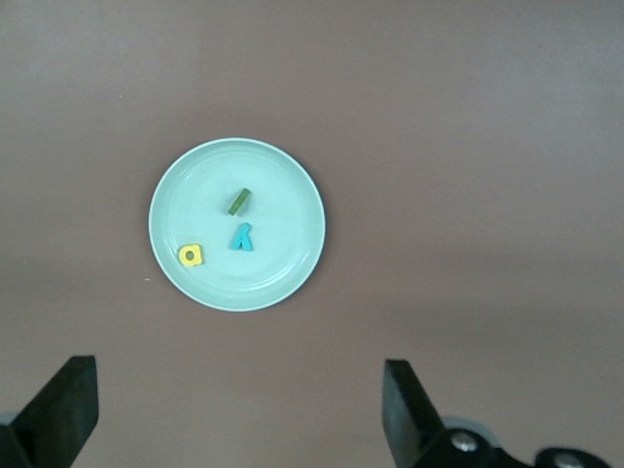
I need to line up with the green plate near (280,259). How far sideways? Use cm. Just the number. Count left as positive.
-1.9

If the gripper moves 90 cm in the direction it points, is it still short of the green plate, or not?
Nope

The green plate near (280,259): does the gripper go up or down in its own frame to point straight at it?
down

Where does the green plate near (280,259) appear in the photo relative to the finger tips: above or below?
Above

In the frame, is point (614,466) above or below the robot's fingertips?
Below

